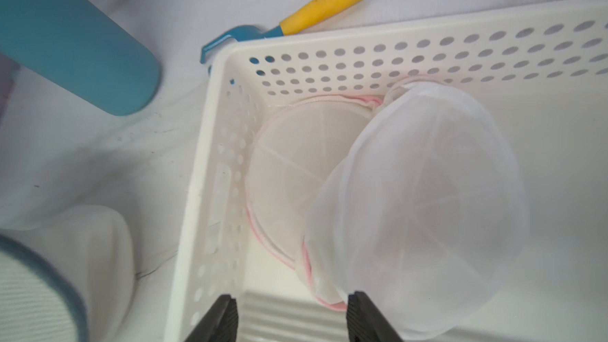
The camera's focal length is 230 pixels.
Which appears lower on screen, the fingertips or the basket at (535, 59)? The fingertips
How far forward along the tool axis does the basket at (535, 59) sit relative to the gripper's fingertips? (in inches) About 4.9 in
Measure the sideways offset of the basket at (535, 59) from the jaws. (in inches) Right by 7.0 in
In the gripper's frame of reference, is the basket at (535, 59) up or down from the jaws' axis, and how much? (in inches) Up by 3.2 in
